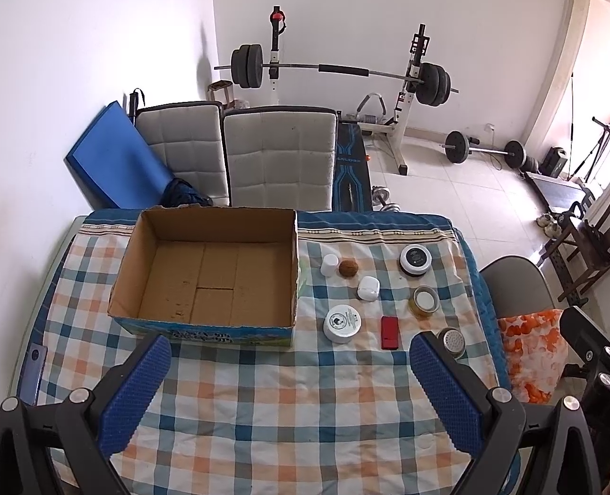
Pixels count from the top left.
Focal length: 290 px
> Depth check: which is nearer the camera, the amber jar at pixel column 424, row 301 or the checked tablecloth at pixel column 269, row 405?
The checked tablecloth.
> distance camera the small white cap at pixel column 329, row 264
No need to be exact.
Roughly 60 centimetres.
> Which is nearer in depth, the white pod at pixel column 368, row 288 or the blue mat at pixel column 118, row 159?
The white pod.
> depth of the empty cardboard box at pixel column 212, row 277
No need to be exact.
Roughly 60 centimetres.
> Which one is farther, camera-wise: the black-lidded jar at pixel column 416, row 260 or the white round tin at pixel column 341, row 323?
The black-lidded jar.
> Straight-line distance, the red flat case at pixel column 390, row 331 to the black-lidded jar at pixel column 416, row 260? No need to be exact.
Roughly 18 centimetres.
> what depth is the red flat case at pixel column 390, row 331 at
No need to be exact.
Roughly 55 centimetres.
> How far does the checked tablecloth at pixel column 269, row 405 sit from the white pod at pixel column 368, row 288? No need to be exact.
Roughly 31 centimetres.
